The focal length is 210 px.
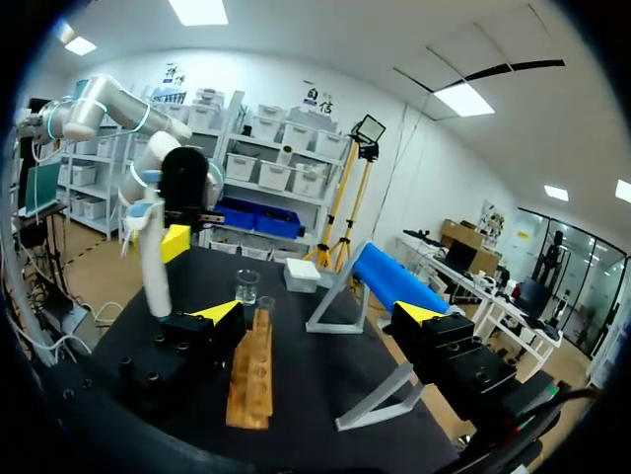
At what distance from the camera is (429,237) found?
10.092 feet

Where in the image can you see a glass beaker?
[247,286]

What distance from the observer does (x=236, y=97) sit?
1530mm

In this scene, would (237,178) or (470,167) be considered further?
(470,167)

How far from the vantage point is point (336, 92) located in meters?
2.179

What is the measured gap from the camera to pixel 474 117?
184.1 centimetres

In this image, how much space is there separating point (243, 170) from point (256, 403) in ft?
6.186

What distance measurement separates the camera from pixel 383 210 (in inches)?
107.86

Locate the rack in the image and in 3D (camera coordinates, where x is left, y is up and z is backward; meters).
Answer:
(253, 370), at (0.099, -0.210, -0.251)

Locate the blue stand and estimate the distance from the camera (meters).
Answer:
(394, 281), 0.326 meters

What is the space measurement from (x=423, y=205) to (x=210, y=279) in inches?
120.35

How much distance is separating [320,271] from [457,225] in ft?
9.594

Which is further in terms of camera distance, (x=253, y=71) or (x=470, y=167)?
(x=470, y=167)

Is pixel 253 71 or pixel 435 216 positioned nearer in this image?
pixel 253 71

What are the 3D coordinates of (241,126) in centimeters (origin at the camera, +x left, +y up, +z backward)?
(88.8, 117.7, -202.0)

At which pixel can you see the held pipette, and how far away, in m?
[153, 270], 0.137 m

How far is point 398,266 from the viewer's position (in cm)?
34.4

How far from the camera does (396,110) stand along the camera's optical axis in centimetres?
238.5

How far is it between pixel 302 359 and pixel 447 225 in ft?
10.580

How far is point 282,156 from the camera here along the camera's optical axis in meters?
1.661

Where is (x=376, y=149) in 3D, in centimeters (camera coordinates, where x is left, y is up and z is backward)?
(-56.4, 81.9, -192.4)
